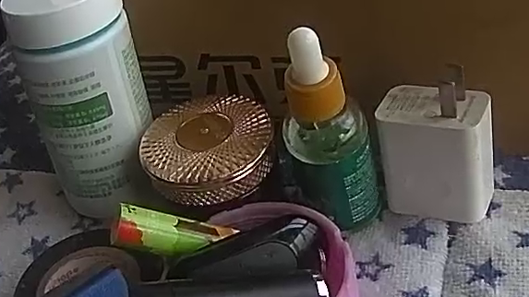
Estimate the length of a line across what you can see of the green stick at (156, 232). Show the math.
Actual size ~ 3.2 cm
Edges: (114, 223), (212, 245)
Size in the image = sqrt((212 - 114)**2 + (245 - 223)**2) = 100 px
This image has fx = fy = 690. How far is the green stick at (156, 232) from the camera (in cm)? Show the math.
Distance from the camera = focal length * actual size / size in the image = 690 * 3.2 / 100 = 22.1 cm
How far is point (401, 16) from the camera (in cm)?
23.9
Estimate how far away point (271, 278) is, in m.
0.190
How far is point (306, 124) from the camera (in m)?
0.212
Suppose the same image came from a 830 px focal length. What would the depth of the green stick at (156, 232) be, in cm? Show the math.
Distance from the camera = focal length * actual size / size in the image = 830 * 3.2 / 100 = 26.6 cm
